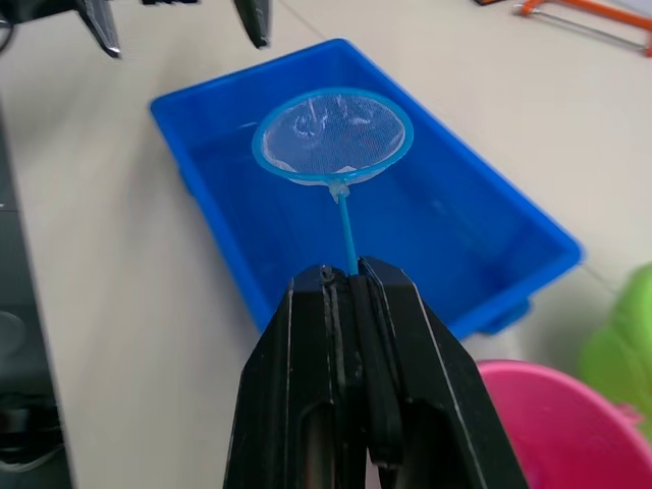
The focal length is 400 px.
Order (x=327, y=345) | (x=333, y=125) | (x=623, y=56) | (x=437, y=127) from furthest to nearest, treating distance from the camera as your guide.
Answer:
(x=623, y=56) → (x=437, y=127) → (x=333, y=125) → (x=327, y=345)

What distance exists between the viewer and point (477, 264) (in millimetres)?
286

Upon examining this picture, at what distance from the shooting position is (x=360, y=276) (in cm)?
7.8

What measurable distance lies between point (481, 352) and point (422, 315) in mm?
214

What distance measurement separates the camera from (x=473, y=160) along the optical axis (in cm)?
27.2

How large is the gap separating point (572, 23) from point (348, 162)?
52.3cm

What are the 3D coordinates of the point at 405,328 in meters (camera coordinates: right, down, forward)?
(0.013, 0.014, 0.063)

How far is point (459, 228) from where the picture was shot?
299mm

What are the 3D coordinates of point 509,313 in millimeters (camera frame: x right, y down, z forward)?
(118, 46, 254)

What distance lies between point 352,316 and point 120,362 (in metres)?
0.27

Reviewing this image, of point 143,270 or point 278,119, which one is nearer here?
point 278,119

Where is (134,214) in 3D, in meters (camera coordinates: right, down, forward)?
(-0.170, -0.024, 0.352)

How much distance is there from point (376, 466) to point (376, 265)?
0.04 m

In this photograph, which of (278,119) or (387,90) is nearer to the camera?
(278,119)

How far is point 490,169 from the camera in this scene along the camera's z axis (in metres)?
0.27

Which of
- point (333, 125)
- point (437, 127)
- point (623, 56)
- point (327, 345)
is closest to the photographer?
point (327, 345)

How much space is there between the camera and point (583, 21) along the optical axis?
1.721 feet

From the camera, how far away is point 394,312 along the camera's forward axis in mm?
65

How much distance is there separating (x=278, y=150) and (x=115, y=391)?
7.93 inches

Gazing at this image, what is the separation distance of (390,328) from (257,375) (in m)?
0.02

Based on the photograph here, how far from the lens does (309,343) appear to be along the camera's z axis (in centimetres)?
6.1

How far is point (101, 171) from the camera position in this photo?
387 millimetres

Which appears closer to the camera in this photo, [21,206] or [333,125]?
[333,125]
